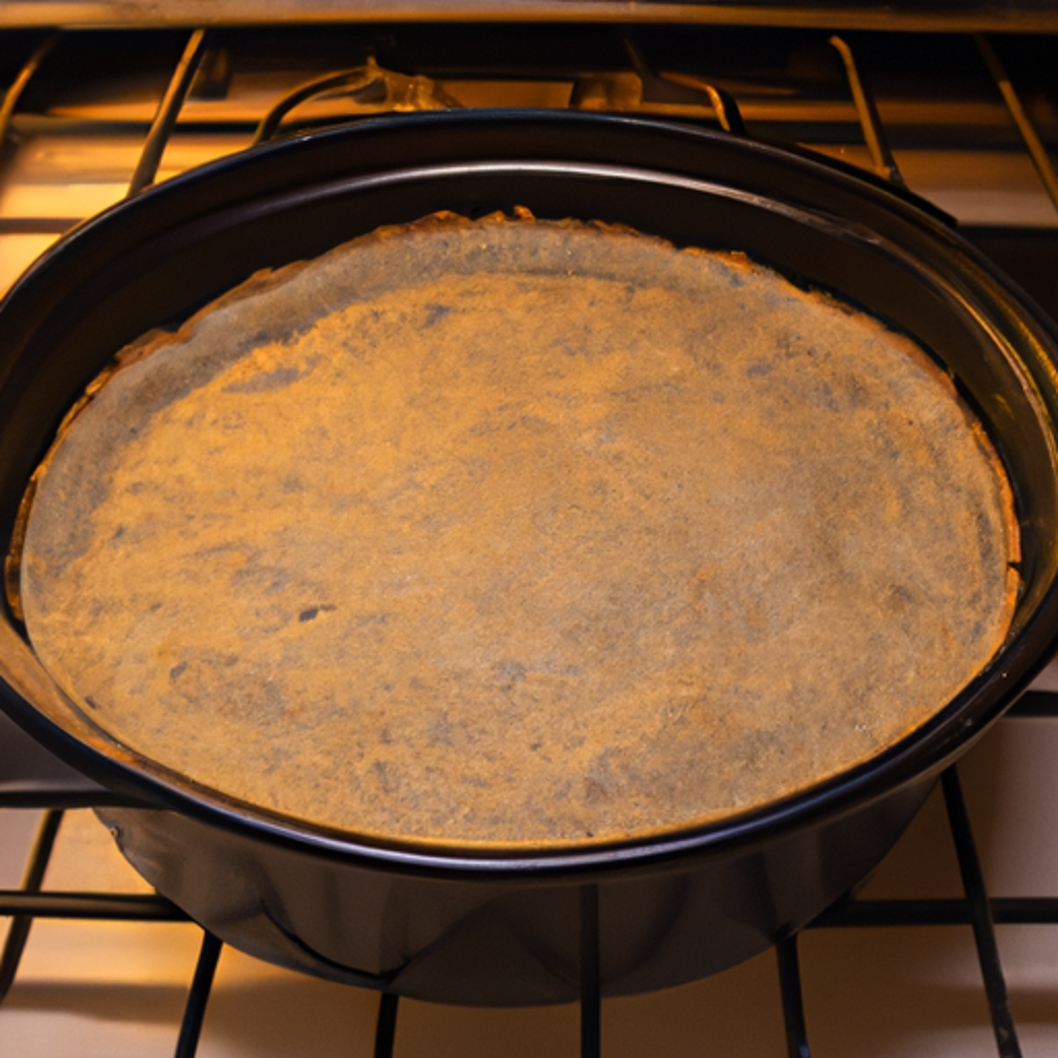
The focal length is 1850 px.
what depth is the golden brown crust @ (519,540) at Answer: 42.6 cm
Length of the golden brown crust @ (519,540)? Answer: 22.5 cm
